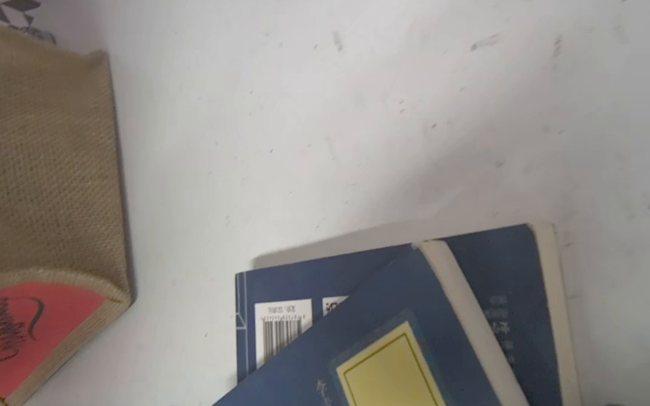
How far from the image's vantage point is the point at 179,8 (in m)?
0.252

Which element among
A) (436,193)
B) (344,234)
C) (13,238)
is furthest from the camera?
(13,238)

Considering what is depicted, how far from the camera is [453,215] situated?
11.8 centimetres

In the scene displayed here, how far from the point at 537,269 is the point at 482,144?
0.122 ft

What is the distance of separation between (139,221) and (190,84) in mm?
84

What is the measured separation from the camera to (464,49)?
121 mm

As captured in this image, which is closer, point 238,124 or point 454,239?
point 454,239

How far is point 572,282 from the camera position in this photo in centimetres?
9.5

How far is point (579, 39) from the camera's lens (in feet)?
0.327

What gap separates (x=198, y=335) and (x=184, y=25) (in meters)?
0.165

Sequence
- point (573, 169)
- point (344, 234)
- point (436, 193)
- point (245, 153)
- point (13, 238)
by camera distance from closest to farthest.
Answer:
1. point (573, 169)
2. point (436, 193)
3. point (344, 234)
4. point (245, 153)
5. point (13, 238)

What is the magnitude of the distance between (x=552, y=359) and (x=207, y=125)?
184 millimetres

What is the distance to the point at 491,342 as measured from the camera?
92mm

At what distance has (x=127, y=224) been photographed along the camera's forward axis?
0.265m

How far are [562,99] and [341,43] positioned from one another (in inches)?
3.30

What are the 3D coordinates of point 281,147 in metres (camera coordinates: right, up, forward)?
(-0.017, 0.022, 0.174)

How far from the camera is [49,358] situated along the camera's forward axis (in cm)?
29.2

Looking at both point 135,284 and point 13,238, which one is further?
point 135,284

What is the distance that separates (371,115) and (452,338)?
7.7cm

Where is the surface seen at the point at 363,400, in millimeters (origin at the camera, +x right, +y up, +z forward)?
(11, -50, 110)

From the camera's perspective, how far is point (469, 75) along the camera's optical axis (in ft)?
0.391

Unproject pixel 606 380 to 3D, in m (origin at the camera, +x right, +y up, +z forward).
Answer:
(0.065, -0.038, 0.089)

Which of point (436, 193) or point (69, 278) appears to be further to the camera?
point (69, 278)
